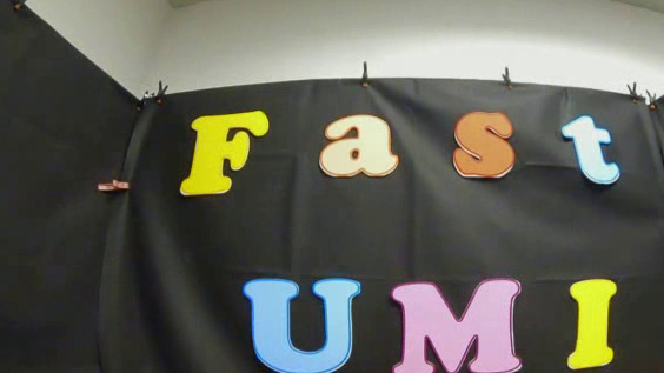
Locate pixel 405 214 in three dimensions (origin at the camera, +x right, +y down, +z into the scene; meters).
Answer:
(0.206, 0.090, 1.062)

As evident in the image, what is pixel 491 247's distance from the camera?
0.960 meters

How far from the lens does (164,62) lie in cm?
229.8

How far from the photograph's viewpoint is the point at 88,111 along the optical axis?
1.131m

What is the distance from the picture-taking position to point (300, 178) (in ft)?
3.900

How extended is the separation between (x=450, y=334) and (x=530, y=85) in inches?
37.40

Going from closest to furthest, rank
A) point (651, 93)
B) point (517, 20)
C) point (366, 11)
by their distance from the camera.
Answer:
point (651, 93), point (517, 20), point (366, 11)

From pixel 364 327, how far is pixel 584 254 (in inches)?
26.12

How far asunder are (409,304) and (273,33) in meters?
1.960

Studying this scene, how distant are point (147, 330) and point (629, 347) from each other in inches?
58.62

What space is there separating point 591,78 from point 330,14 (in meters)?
1.589

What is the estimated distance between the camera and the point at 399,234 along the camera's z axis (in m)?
1.041

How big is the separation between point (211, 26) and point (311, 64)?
101.3 cm

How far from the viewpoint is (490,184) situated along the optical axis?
1035mm

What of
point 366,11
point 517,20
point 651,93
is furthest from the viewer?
point 366,11

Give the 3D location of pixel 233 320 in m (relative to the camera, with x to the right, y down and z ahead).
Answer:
(-0.302, 0.434, 1.036)

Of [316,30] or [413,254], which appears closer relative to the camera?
[413,254]

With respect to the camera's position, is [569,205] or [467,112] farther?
[467,112]

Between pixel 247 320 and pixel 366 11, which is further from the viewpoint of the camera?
pixel 366 11

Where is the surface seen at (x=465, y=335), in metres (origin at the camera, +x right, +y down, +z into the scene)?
(0.342, 0.444, 0.887)

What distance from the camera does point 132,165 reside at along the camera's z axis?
1323 mm

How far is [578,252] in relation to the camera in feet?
2.911

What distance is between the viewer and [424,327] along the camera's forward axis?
0.922m
